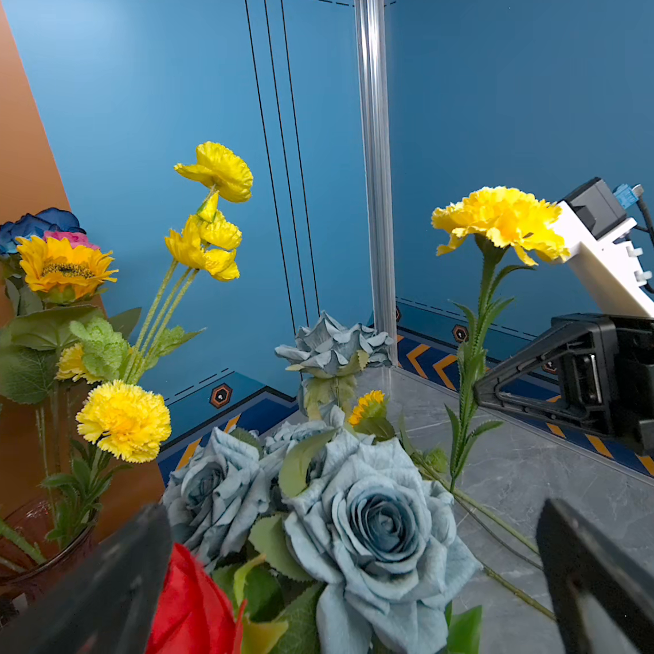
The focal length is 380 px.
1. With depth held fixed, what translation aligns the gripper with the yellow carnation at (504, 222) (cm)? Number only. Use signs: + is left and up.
[-9, 2]
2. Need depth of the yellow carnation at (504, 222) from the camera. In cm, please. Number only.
23
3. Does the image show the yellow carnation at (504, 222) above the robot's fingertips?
yes
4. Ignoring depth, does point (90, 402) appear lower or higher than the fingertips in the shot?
higher
